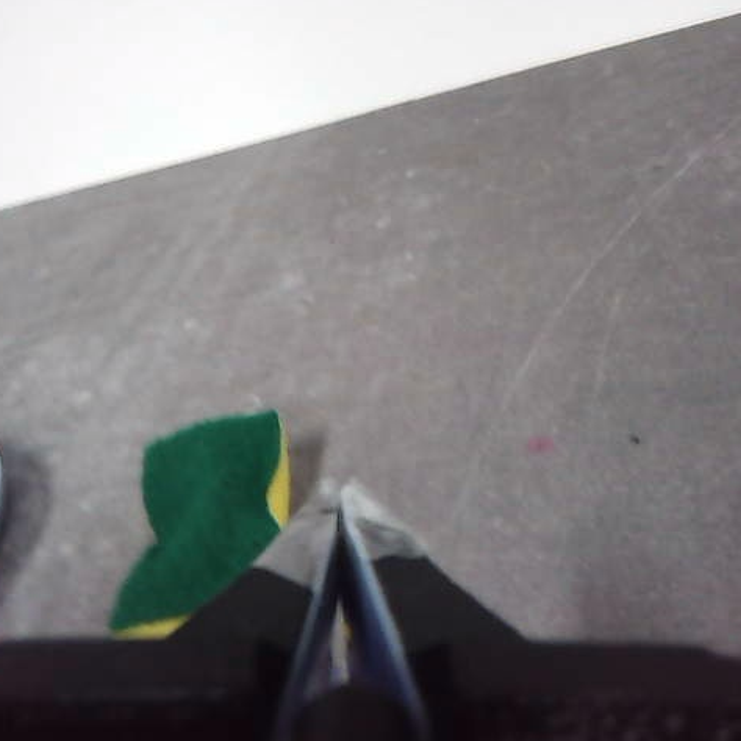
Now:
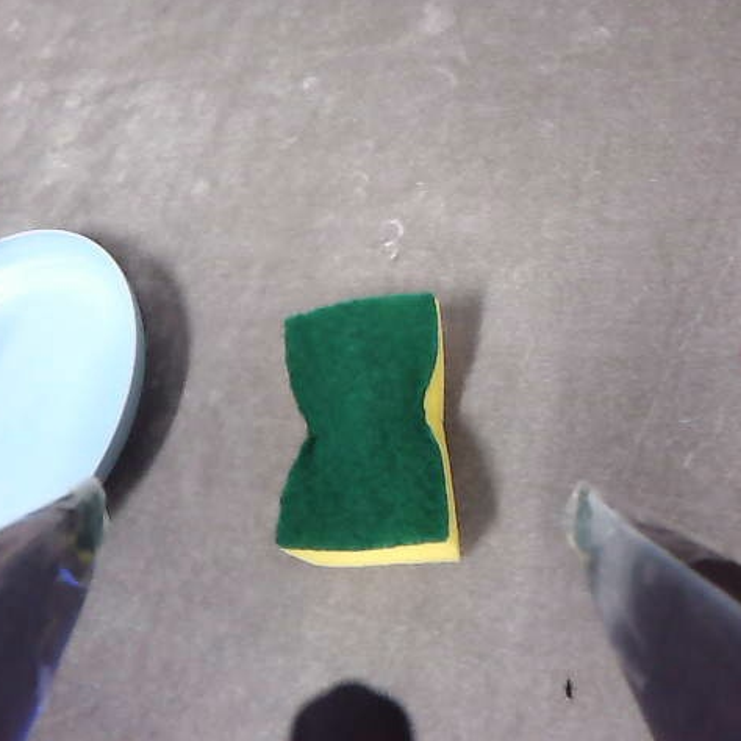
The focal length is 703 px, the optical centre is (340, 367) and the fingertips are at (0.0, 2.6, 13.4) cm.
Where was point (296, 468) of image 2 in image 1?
[139, 565]
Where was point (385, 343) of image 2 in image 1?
[234, 447]
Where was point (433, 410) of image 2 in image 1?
[277, 505]
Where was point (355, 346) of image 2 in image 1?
[206, 452]
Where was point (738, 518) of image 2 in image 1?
[544, 558]
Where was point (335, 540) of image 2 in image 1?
[170, 605]
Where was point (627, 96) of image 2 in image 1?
[430, 307]
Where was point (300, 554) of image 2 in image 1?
[134, 633]
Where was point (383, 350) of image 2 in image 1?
[232, 452]
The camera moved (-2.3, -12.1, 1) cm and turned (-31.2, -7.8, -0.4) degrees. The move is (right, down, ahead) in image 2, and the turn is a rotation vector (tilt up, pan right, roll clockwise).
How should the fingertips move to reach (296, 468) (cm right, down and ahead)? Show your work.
In image 1: (139, 565)
Lens distortion: small
Corrected for the turn = (139, 565) rotated by (31.2, 7.8, 0.4) degrees = (242, 171)
Shift in y = 171 - 468 = -297 px
Pixels from centre = 171 - 367 = -196 px
Depth = (focal length · move down - pixels from centre · move ahead) / shift = (703 · (-12.1) - (-196) · 1) / (-297) = (-8506.3 - (-196)) / (-297) = -8310.3 / (-297) = 28.0 cm
Right of the camera = (x - centre x) · depth / focal length = (296 - 340) · 28.0 / 703 = -1.8 cm
Down from the camera = (y - centre y) · depth / focal length = (468 - 367) · 28.0 / 703 = 4.0 cm
From the fingertips = (right, down, depth) - fingertips = (-1.8, 4.0, 28.0) - (0.0, 2.6, 13.4) = (-1.8, 1.4, 14.6) cm
Between the fingers? no
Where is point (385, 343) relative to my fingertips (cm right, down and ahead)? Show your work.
In image 1: (234, 447)
Lens distortion: small
Corrected for the turn = (234, 447) rotated by (31.2, 7.8, 0.4) degrees = (329, 44)
Shift in y = 44 - 343 = -299 px
Pixels from centre = 44 - 367 = -323 px
Depth = (focal length · move down - pixels from centre · move ahead) / shift = (703 · (-12.1) - (-323) · 1) / (-299) = (-8506.3 - (-323)) / (-299) = -8183.3 / (-299) = 27.4 cm
Right of the camera = (x - centre x) · depth / focal length = (385 - 340) · 27.4 / 703 = 1.8 cm
Down from the camera = (y - centre y) · depth / focal length = (343 - 367) · 27.4 / 703 = -0.9 cm
From the fingertips = (right, down, depth) - fingertips = (1.8, -0.9, 27.4) - (0.0, 2.6, 13.4) = (1.8, -3.5, 14.0) cm
Between the fingers? no
